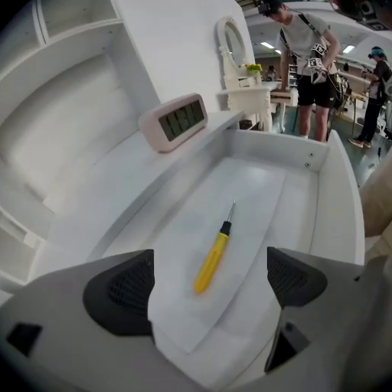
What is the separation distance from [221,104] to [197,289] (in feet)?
4.330

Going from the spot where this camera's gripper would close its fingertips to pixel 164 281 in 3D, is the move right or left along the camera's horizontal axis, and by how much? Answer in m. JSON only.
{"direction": "left", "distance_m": 0.076}

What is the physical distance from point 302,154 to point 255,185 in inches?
5.86

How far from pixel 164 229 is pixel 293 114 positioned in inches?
116.65

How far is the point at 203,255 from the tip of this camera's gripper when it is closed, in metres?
0.083

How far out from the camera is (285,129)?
1.270m

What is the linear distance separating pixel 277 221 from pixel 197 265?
0.521 feet

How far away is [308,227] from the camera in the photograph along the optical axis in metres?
0.145

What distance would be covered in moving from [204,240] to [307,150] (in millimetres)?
307

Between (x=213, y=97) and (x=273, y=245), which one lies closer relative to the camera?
(x=273, y=245)

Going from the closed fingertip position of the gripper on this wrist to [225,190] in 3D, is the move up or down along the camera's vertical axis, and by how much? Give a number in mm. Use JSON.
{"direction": "up", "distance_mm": 63}

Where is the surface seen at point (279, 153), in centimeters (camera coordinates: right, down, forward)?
(21.2, -11.1, 24.3)

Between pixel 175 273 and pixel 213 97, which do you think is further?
pixel 213 97

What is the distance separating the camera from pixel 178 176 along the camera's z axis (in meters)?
0.251

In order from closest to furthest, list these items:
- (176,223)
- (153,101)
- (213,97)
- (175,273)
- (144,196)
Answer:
1. (144,196)
2. (175,273)
3. (176,223)
4. (153,101)
5. (213,97)

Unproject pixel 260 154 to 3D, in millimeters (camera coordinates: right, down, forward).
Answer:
(179, -118, 281)

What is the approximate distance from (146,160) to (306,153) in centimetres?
35.7

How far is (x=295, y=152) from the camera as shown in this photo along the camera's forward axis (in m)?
0.210

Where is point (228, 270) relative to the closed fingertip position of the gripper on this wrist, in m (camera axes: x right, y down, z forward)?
(0.026, 0.060, 0.042)

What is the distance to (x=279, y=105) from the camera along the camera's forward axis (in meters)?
1.135

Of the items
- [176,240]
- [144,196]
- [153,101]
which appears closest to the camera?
[144,196]

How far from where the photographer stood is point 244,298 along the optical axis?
0.401 feet

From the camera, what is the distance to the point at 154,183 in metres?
0.157

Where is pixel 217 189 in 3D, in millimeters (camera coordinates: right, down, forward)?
(49, -15, 256)

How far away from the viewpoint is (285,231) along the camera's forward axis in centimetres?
15.9

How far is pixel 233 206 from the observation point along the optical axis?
0.698 ft

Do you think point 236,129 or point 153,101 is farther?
point 153,101
